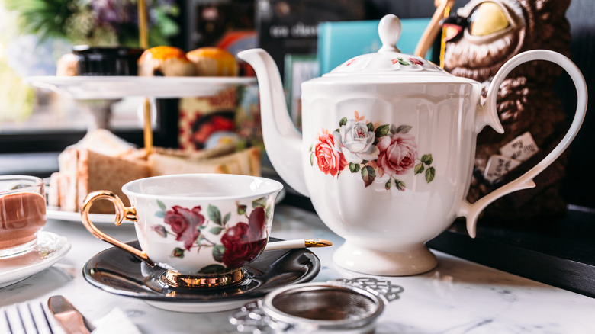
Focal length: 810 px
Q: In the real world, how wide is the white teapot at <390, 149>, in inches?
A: 8.2 in
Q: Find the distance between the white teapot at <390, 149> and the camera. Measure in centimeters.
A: 54.4 cm
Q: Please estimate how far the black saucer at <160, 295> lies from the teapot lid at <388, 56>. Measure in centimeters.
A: 22.8 cm
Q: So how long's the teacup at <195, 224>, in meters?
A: 0.120 m
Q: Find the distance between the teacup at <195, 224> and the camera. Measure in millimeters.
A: 511 mm
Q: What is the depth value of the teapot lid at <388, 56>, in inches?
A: 22.5 in
